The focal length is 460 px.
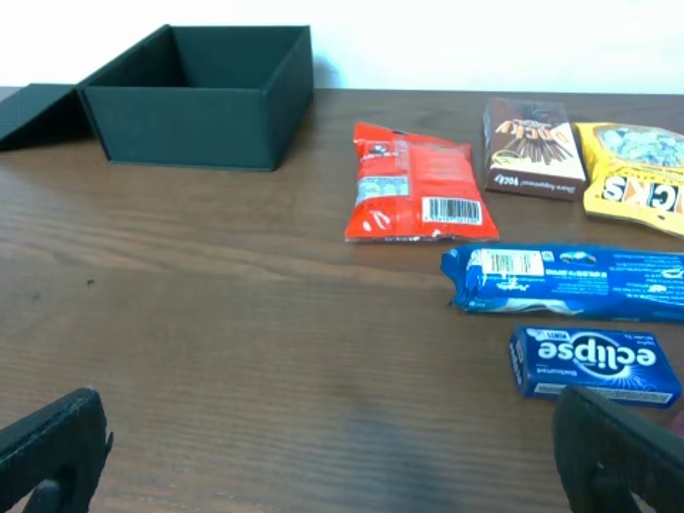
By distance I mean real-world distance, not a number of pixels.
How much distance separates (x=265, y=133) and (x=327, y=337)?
0.690ft

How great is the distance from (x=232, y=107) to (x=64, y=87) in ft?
1.27

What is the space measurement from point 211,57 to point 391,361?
465mm

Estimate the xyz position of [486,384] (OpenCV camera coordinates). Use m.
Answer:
(0.083, 0.073, 0.269)

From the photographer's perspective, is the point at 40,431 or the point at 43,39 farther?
the point at 43,39

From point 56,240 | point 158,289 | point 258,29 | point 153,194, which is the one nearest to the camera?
point 158,289

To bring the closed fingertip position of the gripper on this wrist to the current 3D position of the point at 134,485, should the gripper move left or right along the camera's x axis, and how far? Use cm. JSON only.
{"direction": "left", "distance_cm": 10.1}

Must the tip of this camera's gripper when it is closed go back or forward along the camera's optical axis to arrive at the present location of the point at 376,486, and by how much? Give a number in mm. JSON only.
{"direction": "forward", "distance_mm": 132}

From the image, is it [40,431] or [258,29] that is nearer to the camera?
[40,431]

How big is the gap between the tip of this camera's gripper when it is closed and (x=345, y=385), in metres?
0.18

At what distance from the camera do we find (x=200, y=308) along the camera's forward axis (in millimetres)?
316

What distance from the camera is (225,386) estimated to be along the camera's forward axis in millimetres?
270

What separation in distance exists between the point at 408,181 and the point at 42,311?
287 millimetres

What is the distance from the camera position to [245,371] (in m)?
0.28

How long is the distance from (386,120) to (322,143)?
8.6cm

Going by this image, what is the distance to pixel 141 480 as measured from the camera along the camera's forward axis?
0.23m

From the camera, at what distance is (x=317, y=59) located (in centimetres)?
58.6

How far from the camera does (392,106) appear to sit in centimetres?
54.8

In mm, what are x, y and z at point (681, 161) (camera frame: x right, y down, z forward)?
(283, -79, 394)

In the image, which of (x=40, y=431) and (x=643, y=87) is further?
(x=643, y=87)

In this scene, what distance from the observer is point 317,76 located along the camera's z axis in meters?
0.60

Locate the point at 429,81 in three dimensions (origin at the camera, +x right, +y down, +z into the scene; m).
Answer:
(0.111, -0.222, 0.590)

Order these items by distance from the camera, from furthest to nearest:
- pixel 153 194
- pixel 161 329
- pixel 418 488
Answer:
pixel 153 194 → pixel 161 329 → pixel 418 488

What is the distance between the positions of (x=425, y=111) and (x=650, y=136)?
0.725 ft

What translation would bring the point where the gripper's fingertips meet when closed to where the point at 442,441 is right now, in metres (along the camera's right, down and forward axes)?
(0.057, 0.062, 0.149)

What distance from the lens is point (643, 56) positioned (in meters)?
0.54

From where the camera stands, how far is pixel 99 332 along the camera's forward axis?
0.30 meters
